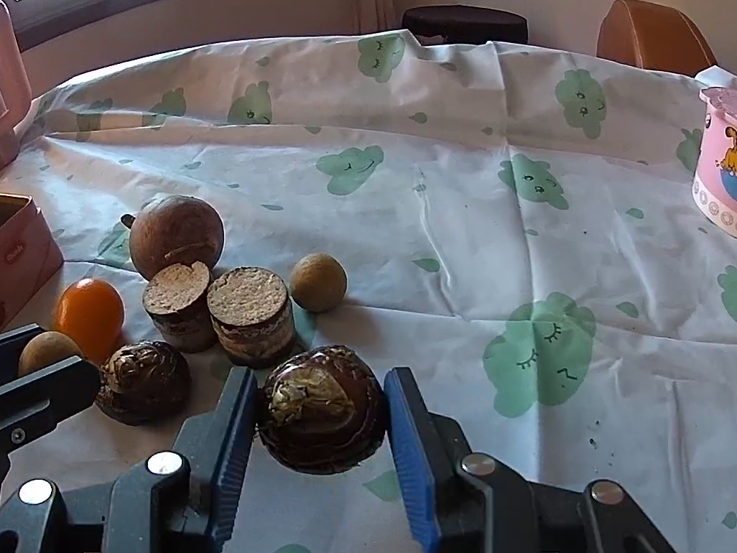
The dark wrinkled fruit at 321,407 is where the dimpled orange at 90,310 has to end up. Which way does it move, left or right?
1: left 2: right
2
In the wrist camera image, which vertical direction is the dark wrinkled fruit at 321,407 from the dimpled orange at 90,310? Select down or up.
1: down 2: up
1
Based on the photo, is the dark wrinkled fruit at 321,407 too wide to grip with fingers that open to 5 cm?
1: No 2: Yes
1
